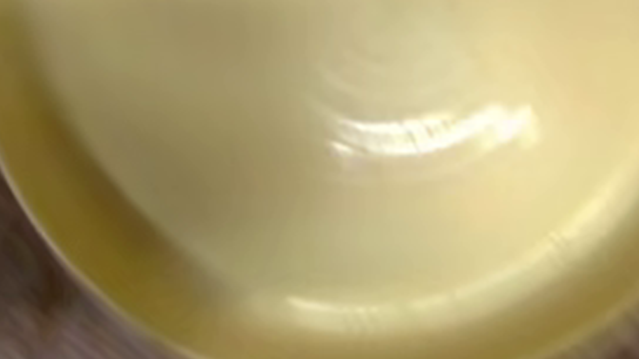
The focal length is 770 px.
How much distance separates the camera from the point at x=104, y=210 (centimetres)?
17.9 cm.
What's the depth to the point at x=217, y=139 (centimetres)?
18.3 cm.
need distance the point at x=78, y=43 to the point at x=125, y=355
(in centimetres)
7.7 cm.
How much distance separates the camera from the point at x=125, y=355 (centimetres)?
19.0 cm.
